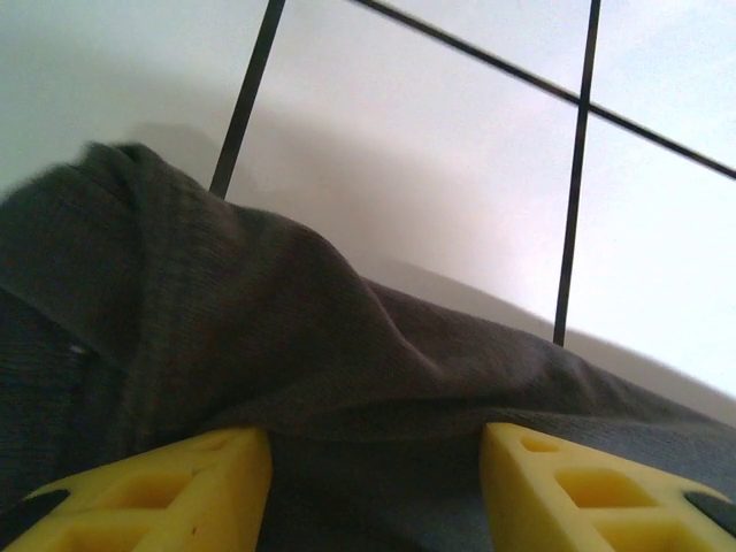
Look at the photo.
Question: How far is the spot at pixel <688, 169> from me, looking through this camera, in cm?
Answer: 16 centimetres, roughly.

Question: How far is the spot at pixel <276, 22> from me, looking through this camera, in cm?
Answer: 12 centimetres, roughly.

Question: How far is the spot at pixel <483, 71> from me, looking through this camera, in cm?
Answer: 14 centimetres, roughly.

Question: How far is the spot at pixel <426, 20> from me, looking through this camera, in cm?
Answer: 13 centimetres, roughly.

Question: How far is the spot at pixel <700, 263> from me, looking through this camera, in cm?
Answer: 15 centimetres, roughly.

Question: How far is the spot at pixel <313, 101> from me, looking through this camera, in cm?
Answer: 12 centimetres, roughly.

